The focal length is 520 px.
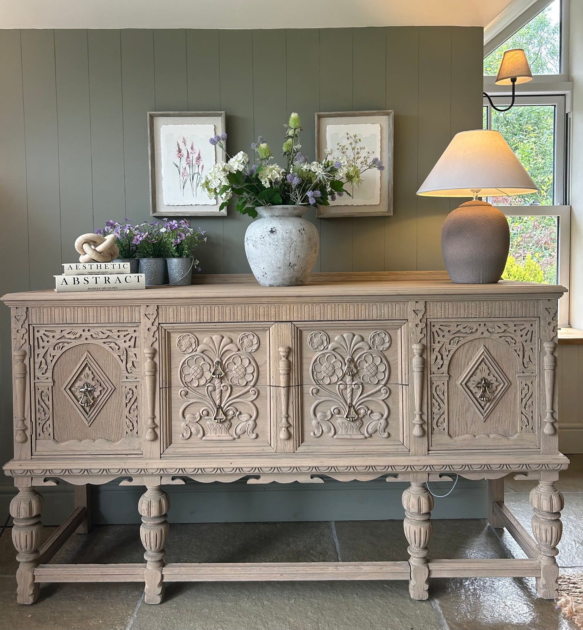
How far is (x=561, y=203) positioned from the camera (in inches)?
134

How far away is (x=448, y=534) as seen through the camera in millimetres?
2381

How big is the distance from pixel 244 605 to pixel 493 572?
35.4 inches

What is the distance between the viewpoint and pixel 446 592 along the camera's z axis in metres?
1.96

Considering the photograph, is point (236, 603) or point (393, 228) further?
point (393, 228)

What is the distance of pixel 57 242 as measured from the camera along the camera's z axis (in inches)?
96.5

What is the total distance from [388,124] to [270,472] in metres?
1.63

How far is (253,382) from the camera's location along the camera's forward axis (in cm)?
189

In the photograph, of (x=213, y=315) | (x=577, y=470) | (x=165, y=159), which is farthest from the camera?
(x=577, y=470)

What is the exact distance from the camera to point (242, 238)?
8.14 feet

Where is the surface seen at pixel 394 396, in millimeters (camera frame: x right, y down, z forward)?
(374, 295, 1900)

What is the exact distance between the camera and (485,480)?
2.54 metres

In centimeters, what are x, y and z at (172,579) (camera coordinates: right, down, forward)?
(-43, 95, 188)

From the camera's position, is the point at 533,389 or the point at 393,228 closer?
the point at 533,389

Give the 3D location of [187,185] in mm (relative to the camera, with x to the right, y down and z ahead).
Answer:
(-479, -598, 2424)

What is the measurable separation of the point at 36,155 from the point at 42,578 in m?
1.79

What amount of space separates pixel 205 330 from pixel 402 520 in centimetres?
143

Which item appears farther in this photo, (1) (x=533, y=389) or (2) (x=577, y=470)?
(2) (x=577, y=470)

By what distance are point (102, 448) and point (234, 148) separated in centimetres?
143

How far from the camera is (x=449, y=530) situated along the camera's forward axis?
241 centimetres

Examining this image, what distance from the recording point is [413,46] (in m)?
2.41

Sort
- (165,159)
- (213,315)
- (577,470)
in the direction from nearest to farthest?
(213,315)
(165,159)
(577,470)

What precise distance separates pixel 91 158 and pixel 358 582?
2.16 meters
